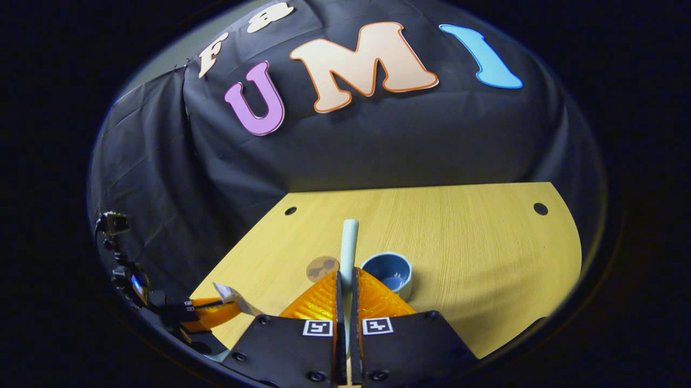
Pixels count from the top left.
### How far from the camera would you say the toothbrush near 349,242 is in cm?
14.1 cm

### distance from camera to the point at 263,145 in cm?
56.5 cm

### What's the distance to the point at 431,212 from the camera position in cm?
42.7 cm

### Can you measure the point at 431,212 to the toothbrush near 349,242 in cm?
36.6 cm

